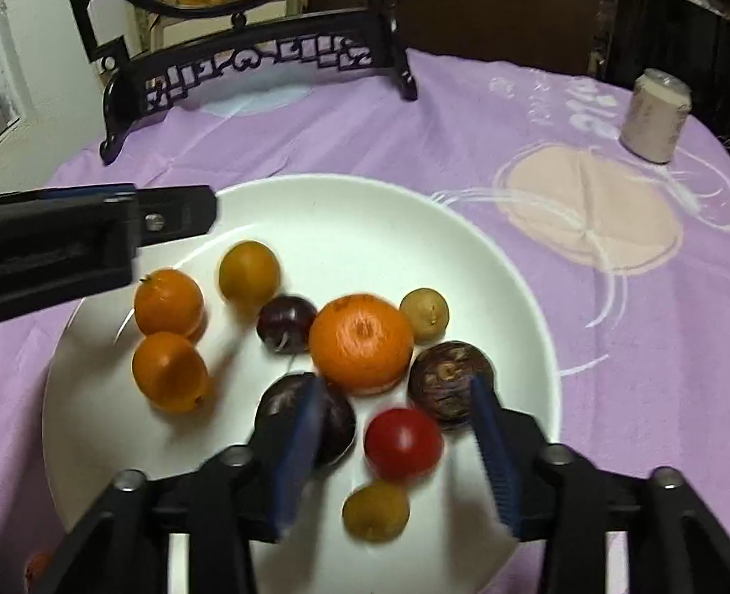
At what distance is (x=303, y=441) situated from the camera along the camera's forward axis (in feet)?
0.315

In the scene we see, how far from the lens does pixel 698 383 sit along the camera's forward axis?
156mm

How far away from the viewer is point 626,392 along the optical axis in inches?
6.50

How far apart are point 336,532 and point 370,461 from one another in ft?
0.125

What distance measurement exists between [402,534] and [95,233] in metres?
0.148

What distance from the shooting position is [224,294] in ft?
0.628

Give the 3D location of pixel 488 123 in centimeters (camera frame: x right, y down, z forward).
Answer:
(12.1, -17.3, 34.2)

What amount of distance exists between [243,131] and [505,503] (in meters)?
0.402

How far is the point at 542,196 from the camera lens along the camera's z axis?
10.44 inches

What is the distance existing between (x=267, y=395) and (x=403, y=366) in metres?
0.059

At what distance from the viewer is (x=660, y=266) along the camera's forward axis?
0.693 ft

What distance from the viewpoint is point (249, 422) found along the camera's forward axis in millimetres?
171

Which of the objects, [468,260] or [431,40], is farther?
[431,40]

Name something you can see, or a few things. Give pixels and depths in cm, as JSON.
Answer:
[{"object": "small red tomato", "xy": [403, 443], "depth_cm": 13.3}, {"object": "dark purple round fruit", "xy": [447, 380], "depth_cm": 15.3}, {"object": "small yellowish-green fruit", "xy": [375, 509], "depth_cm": 12.6}, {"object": "large orange mandarin", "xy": [361, 343], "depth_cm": 15.8}]

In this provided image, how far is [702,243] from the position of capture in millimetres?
219

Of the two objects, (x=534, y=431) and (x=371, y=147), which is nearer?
(x=534, y=431)

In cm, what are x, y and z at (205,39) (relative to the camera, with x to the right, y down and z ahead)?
(-19.7, -29.9, 35.3)

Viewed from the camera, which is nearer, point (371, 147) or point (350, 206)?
point (350, 206)
